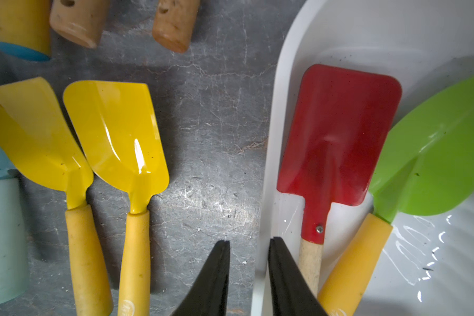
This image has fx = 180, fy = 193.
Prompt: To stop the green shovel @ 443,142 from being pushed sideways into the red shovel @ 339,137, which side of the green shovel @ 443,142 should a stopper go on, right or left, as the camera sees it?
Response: left

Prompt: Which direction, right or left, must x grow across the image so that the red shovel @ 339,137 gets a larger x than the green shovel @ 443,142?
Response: left

